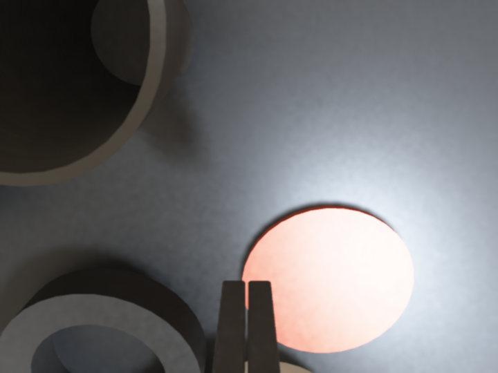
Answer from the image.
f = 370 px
left-right and up-down from the gripper axis to the roll of tape at pixel (108, 307)	left: 7.1 centimetres / down: 3.8 centimetres
left-right and up-down from the gripper axis to point (23, 30)	left: 7.4 centimetres / up: 9.2 centimetres
TCP lateral offset to the coaster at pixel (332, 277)	right: 4.7 centimetres
TCP approach distance point (23, 30)	1.9 centimetres
